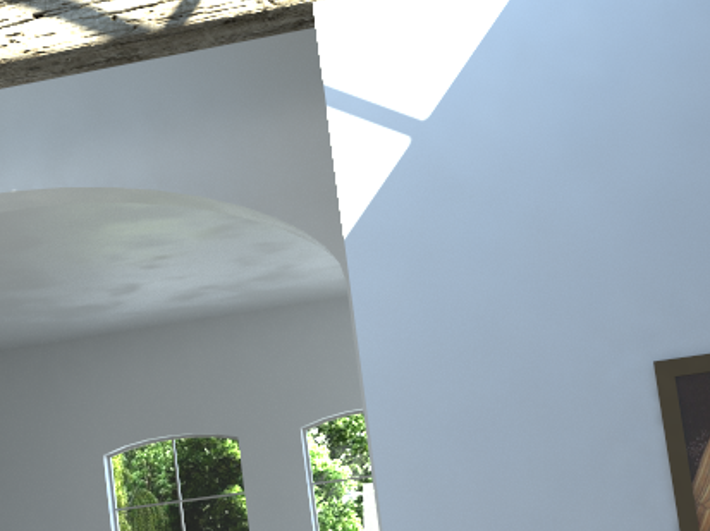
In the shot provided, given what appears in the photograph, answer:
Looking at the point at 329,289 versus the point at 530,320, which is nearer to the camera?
the point at 530,320

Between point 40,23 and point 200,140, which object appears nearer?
point 40,23

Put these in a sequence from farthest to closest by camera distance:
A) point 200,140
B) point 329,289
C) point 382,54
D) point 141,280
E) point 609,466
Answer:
point 329,289 → point 141,280 → point 200,140 → point 382,54 → point 609,466

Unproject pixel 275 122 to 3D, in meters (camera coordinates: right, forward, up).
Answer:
(-0.27, 5.12, 0.47)

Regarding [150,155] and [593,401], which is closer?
[593,401]

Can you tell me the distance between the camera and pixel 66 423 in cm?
1039

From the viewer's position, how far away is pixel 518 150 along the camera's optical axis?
12.1 ft

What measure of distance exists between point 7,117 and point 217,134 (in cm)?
76

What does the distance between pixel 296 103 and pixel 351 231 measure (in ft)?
4.89

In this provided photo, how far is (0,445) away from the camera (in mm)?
10435

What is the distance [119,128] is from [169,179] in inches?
10.2

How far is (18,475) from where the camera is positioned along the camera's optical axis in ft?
34.1

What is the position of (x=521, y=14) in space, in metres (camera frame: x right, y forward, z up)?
(0.39, 3.75, 0.60)

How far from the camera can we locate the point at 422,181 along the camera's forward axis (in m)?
3.71

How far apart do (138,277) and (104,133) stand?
352 centimetres

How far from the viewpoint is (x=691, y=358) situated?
3.54 meters

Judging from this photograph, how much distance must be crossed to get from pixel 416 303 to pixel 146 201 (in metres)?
1.95

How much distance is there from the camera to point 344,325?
10234 millimetres

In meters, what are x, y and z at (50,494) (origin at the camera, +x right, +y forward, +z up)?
(-2.10, 10.33, -1.58)

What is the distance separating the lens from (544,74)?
3.71m

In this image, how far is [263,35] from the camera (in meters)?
4.03

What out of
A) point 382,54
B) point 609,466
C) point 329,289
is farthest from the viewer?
point 329,289

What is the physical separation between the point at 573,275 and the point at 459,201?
0.32m
